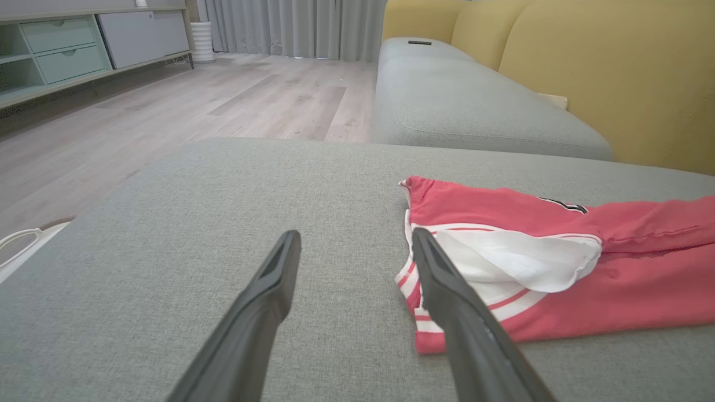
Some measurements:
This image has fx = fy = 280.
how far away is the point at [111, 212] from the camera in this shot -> 12 inches
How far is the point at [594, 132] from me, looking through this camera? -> 28 inches
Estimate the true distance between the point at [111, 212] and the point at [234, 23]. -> 156 inches
